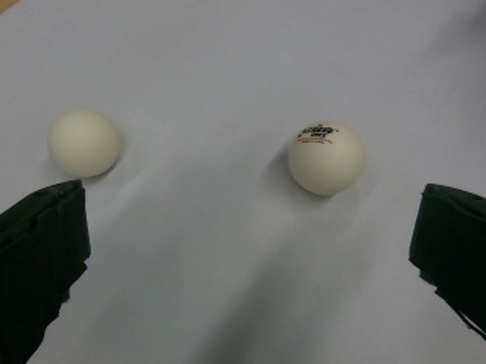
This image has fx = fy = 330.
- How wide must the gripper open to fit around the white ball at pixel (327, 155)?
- 1.5 in
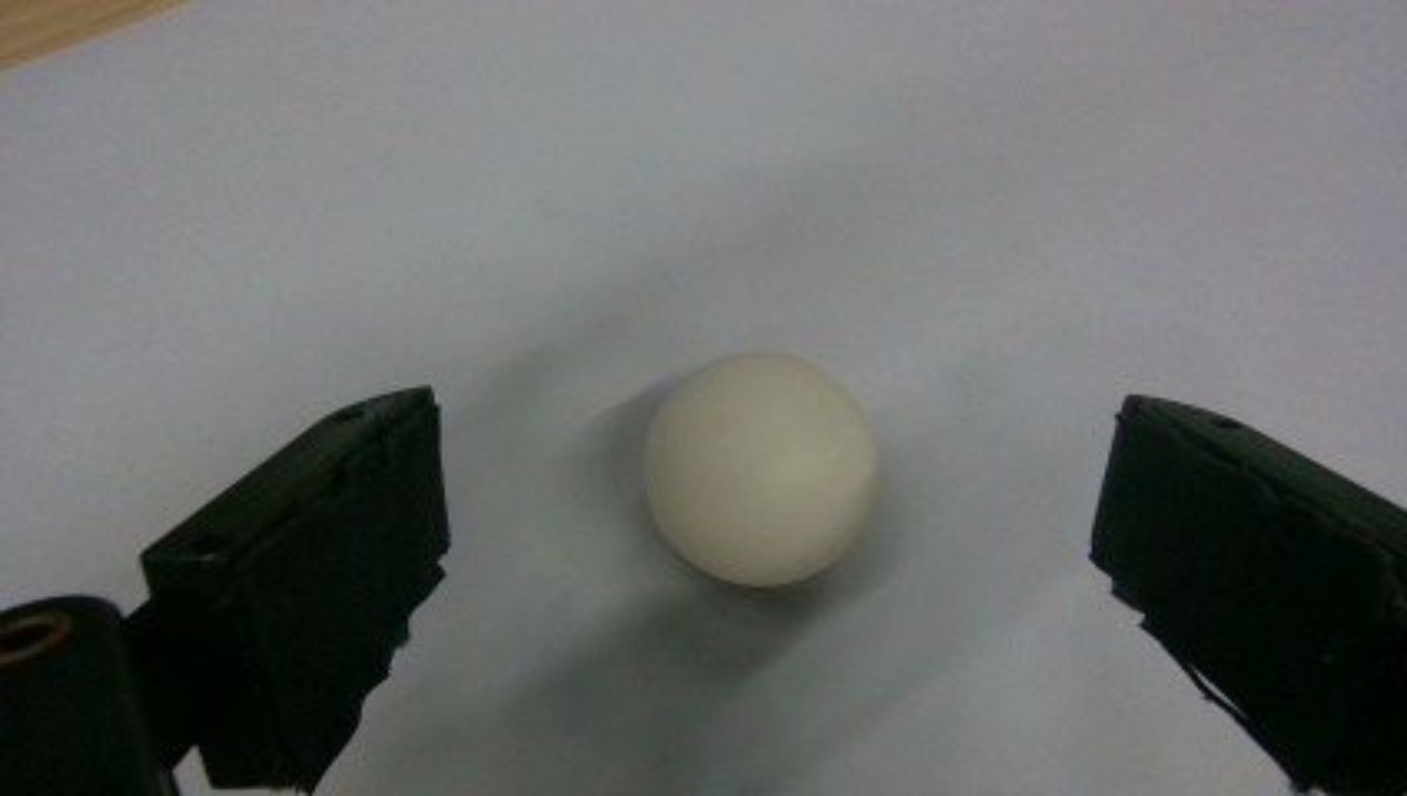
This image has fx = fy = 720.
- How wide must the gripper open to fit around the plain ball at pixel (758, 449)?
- 1.5 in
